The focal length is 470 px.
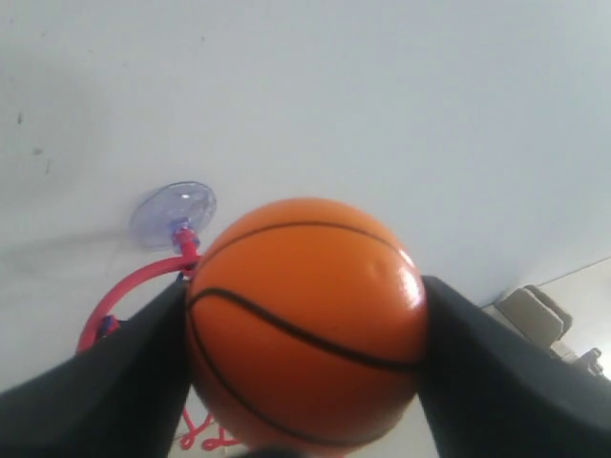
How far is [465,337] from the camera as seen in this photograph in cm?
8.8

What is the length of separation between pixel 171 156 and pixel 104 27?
0.181 feet

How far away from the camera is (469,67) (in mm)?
247

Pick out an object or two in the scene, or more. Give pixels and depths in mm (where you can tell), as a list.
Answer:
- orange ball (305, 325): 95 mm
- clear suction cup (173, 213)
- hoop (144, 291)

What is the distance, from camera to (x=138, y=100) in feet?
0.512

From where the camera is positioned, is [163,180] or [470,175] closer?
[163,180]

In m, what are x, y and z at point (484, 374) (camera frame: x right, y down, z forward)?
(0.030, 0.028, 0.080)

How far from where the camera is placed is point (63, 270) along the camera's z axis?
189 mm

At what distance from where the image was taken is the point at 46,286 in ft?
0.623

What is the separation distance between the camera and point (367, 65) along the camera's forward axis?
0.669ft

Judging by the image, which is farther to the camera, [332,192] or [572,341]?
[572,341]

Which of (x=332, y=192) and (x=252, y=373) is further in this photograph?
(x=332, y=192)

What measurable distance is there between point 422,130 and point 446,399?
0.622 feet

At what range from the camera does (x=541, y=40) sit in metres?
0.269

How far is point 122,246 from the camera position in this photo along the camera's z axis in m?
0.198

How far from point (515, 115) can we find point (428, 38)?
0.435ft

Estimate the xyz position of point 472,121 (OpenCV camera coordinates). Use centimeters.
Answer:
(10.3, -5.3, 28.8)

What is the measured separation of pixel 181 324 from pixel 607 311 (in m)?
1.034
